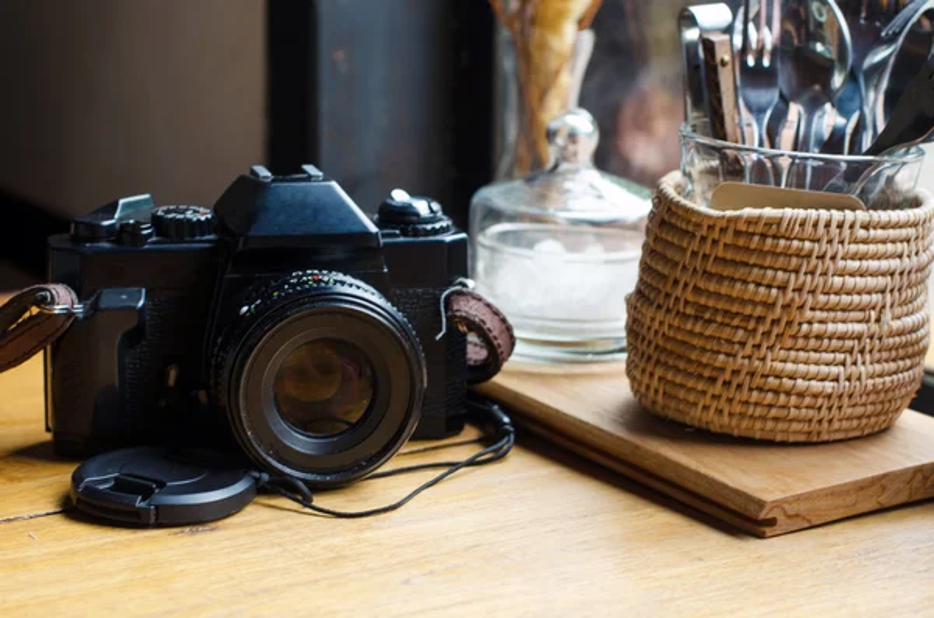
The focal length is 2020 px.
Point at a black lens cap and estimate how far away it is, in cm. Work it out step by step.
Position in the image: (161, 486)
Opposite edges: (72, 486), (256, 488)
Size in pixels = √((256 − 72)² + (488 − 486)²) = 184 px
Physical size ≈ 5.6 cm
Distance = focal length × physical size / size in pixels = 2020 × 5.6 / 184 = 61.5 cm
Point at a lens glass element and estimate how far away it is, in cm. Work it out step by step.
Position in the image: (324, 386)
Opposite edges: (279, 413), (368, 360)
Size in pixels = √((368 − 279)² + (413 − 360)²) = 104 px
Physical size ≈ 3.3 cm
Distance = focal length × physical size / size in pixels = 2020 × 3.3 / 104 = 64.1 cm
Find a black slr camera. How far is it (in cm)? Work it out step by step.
Position in the image: (260, 327)
Opposite edges: (49, 349), (456, 330)
Size in pixels = √((456 − 49)² + (349 − 330)²) = 407 px
Physical size ≈ 12.9 cm
Distance = focal length × physical size / size in pixels = 2020 × 12.9 / 407 = 64.0 cm
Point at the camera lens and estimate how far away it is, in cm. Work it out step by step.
Position in the image: (319, 379)
Opposite edges: (254, 294), (385, 459)
Size in pixels = √((385 − 254)² + (459 − 294)²) = 211 px
Physical size ≈ 6.6 cm
Distance = focal length × physical size / size in pixels = 2020 × 6.6 / 211 = 63.2 cm
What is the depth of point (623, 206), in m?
0.758
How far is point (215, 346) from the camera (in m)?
0.630
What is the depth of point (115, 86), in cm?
92.1
